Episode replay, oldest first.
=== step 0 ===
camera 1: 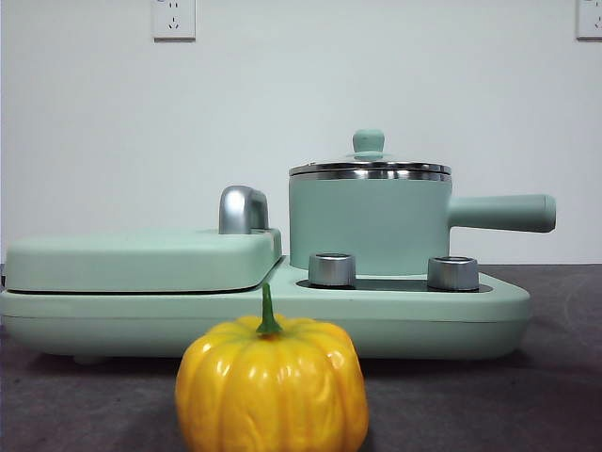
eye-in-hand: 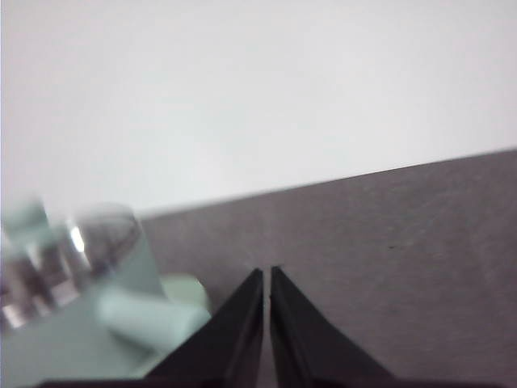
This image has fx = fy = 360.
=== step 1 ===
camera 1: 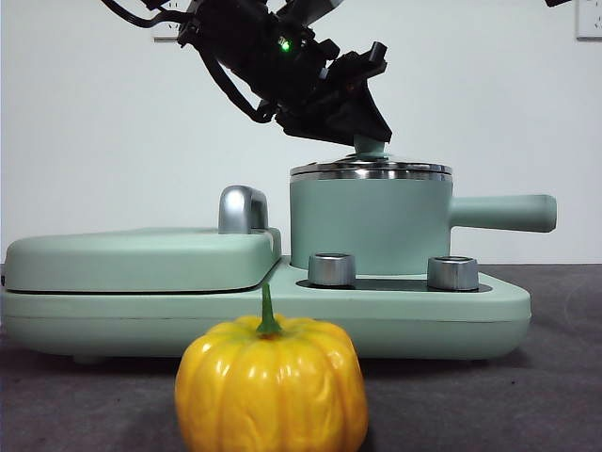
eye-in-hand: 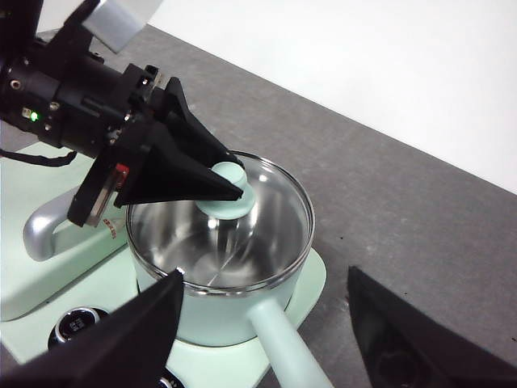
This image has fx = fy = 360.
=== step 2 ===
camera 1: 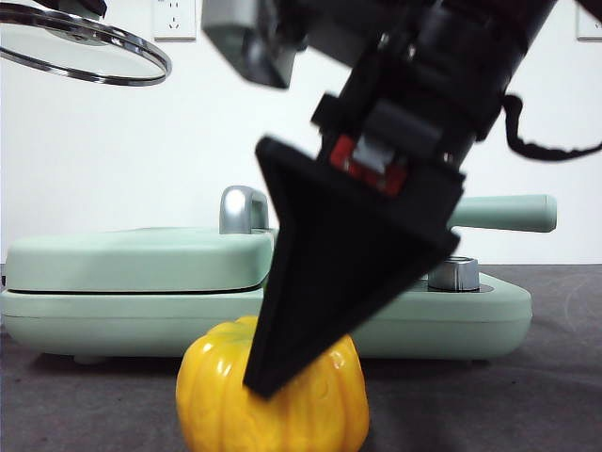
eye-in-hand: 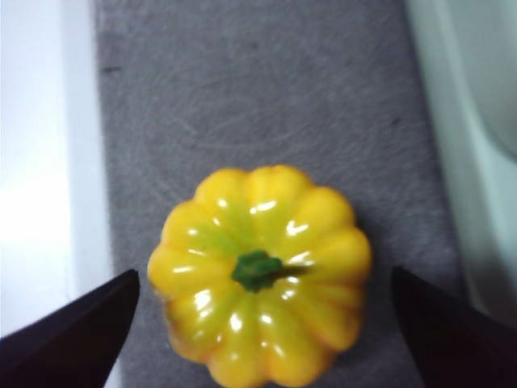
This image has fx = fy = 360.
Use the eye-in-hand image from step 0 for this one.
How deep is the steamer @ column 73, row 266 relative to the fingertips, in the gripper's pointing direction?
15.7 cm
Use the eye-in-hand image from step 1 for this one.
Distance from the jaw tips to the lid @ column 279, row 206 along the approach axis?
20.5 cm
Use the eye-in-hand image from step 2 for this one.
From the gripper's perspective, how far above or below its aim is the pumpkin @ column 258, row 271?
Up: 1.1 cm
